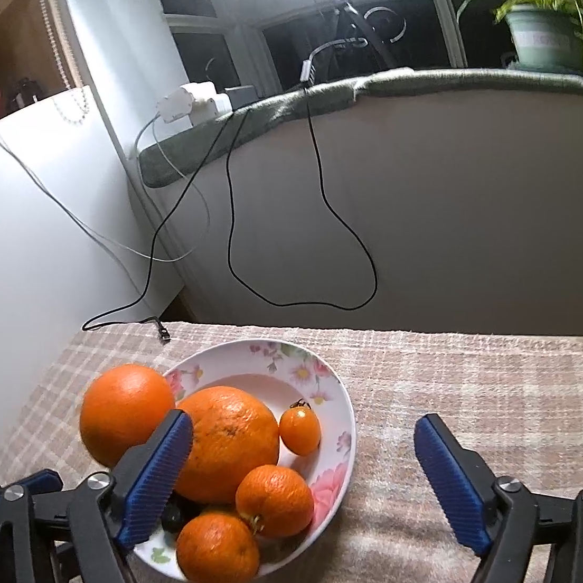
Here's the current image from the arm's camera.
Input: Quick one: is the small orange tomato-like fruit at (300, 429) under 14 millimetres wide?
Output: No
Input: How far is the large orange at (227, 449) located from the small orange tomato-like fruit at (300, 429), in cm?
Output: 4
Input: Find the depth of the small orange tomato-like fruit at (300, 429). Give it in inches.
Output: 7
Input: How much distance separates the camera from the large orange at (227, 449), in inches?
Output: 6
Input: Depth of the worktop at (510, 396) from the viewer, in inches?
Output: 7
